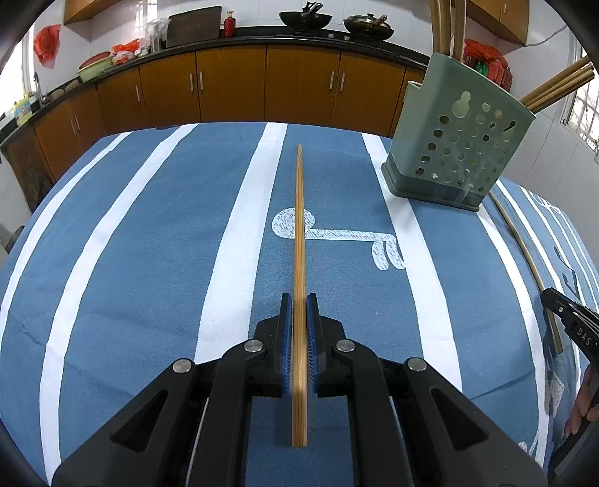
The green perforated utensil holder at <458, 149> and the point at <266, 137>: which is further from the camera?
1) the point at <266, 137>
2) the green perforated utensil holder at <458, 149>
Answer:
1
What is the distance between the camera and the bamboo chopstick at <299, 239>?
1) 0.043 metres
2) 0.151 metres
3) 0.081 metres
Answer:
2
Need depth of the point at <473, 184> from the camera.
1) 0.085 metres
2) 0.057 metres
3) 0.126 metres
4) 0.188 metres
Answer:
4
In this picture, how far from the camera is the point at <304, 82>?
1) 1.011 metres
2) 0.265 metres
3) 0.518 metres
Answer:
1
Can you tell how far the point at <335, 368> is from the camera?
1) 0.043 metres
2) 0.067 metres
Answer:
2
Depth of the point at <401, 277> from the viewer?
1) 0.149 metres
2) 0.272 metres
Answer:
1
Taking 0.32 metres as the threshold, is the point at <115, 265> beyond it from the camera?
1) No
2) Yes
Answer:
1
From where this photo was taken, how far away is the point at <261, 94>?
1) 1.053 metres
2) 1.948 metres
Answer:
1
